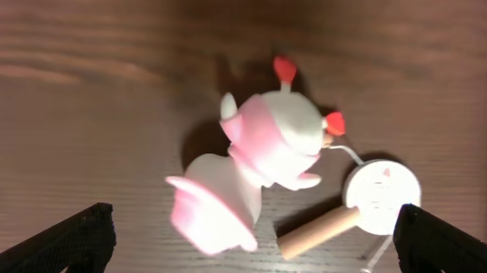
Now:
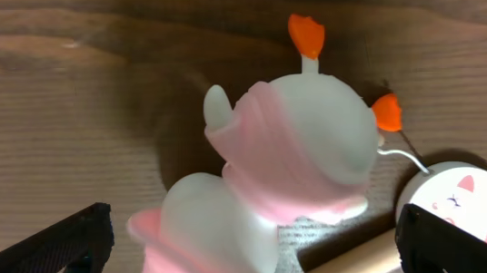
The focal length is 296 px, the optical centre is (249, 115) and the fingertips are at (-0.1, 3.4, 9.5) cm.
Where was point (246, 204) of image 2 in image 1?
[241, 169]
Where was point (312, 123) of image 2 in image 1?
[284, 118]
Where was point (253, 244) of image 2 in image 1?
[247, 195]
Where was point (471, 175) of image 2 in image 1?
[391, 167]
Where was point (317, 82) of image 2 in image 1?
[289, 96]
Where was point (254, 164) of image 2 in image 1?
[247, 141]
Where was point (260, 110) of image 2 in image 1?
[254, 110]
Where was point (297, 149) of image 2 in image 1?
[274, 132]
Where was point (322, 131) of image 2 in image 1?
[289, 123]
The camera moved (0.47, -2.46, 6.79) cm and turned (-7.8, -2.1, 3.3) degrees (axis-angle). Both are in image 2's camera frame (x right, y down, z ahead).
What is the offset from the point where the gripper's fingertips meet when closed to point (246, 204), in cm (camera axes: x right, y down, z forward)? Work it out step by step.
Same point in image 1: (241, 169)
Lens distortion: small
Corrected for the turn = (241, 169) rotated by (7.8, 2.1, -3.3) degrees = (254, 128)
Disparity in y = 128 − 204 = -76 px
Pixels from centre = 128 − 115 = 13 px
Depth = (focal length × move down − pixels from centre × move ahead) ÷ disparity = (296 × (-2.46) − 13 × 6.79) ÷ (-76) = (-728.16 − 88.27) ÷ (-76) = -816.43 ÷ (-76) = 10.7 cm
Right of the camera = (x − centre x) × depth ÷ focal length = (246 − 249) × 10.7 ÷ 296 = -0.1 cm
Down from the camera = (y − centre y) × depth ÷ focal length = (204 − 115) × 10.7 ÷ 296 = 3.2 cm
Offset = (right, down, depth) − fingertips = (-0.1, 3.2, 10.7) − (-0.1, 3.4, 9.5) = (0.0, -0.2, 1.2) cm
Would the fingertips close on that exact spot? maybe
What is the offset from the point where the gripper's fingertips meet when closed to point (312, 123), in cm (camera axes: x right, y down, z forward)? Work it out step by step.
Same point in image 1: (284, 118)
Lens distortion: small
Corrected for the turn = (284, 118) rotated by (7.8, 2.1, -3.3) degrees = (294, 75)
Disparity in y = 75 − 123 = -48 px
Pixels from centre = 75 − 115 = -40 px
Depth = (focal length × move down − pixels from centre × move ahead) ÷ disparity = (296 × (-2.46) − (-40) × 6.79) ÷ (-48) = (-728.16 − (-271.6)) ÷ (-48) = -456.56 ÷ (-48) = 9.5 cm
Right of the camera = (x − centre x) × depth ÷ focal length = (312 − 249) × 9.5 ÷ 296 = 2.0 cm
Down from the camera = (y − centre y) × depth ÷ focal length = (123 − 115) × 9.5 ÷ 296 = 0.3 cm
Offset = (right, down, depth) − fingertips = (2.0, 0.3, 9.5) − (-0.1, 3.4, 9.5) = (2.1, -3.1, 0.0) cm
Would the fingertips close on that exact spot? no
